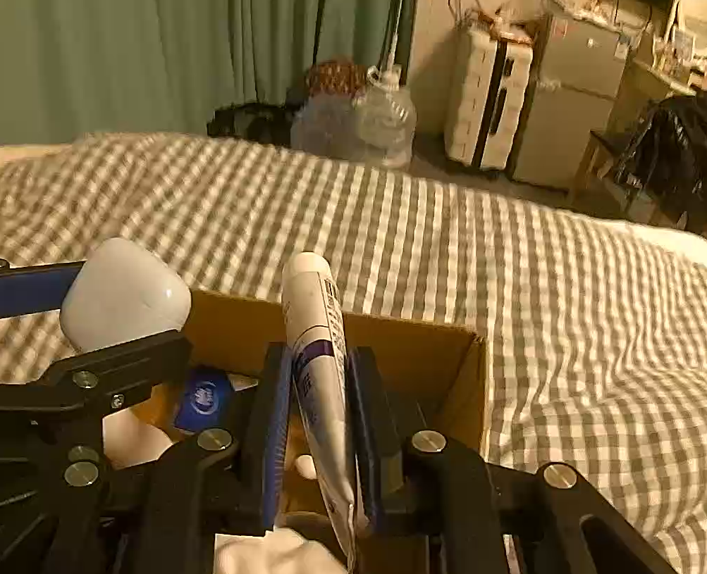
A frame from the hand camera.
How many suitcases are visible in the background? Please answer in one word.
One
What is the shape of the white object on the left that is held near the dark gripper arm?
It has a rounded, bulbous shape with softly curved edges.
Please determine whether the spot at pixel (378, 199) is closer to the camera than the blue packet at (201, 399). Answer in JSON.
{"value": false}
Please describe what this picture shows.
A gripper holds a white tube with a purple band above an open cardboard box on a checked bedspread, with a curtain, a suitcase and a small refrigerator in the background.
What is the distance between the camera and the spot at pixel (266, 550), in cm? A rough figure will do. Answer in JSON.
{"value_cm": 18}
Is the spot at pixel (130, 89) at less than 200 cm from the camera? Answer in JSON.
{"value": true}
